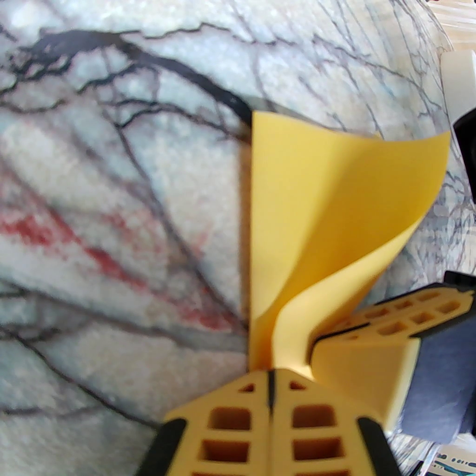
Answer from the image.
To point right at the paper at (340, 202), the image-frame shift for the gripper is up.
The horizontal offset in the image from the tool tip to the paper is 31 mm to the right.
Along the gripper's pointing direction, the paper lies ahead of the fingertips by 35 mm.
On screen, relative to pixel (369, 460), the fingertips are higher.
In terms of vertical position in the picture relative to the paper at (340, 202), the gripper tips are further down.
